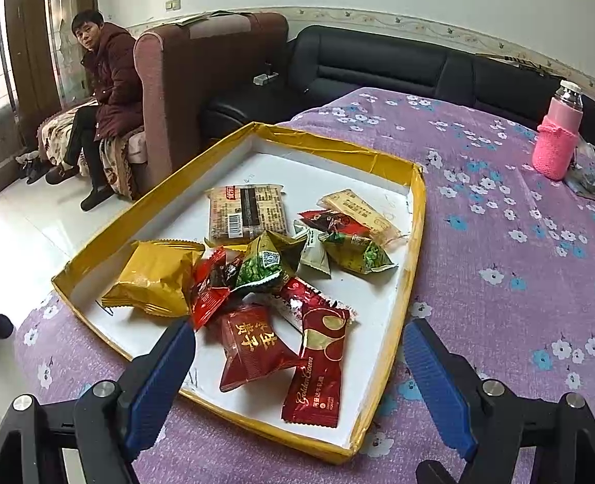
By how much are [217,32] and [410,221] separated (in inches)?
53.59

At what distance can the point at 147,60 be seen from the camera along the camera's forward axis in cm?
106.4

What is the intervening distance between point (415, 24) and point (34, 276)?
2.445 metres

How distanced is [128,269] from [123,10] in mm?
3234

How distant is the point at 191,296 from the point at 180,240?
8.2 centimetres

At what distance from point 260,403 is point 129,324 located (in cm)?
11.5

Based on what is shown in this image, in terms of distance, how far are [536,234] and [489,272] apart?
0.130 metres

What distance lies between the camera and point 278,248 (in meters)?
0.229

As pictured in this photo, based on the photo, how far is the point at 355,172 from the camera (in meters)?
0.379

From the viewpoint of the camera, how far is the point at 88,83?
8.021ft

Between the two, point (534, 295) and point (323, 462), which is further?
point (534, 295)

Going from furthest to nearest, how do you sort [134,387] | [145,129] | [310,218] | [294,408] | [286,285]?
[145,129], [310,218], [286,285], [294,408], [134,387]

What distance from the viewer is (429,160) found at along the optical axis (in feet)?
1.367

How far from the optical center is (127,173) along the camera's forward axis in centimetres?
152.7

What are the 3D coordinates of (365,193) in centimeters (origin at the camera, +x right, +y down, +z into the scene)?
(7.9, -5.6, 36.1)

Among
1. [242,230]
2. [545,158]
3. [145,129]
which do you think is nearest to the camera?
[242,230]

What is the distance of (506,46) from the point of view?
1196mm

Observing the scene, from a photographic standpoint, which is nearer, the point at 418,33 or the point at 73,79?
the point at 418,33

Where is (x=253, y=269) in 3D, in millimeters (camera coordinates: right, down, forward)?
(-31, 19, 219)

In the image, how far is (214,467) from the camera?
0.141 meters

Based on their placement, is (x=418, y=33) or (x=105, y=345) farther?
(x=418, y=33)

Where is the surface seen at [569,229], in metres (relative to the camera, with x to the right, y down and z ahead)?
(0.390, -0.016, 0.331)

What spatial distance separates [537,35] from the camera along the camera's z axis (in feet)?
3.470
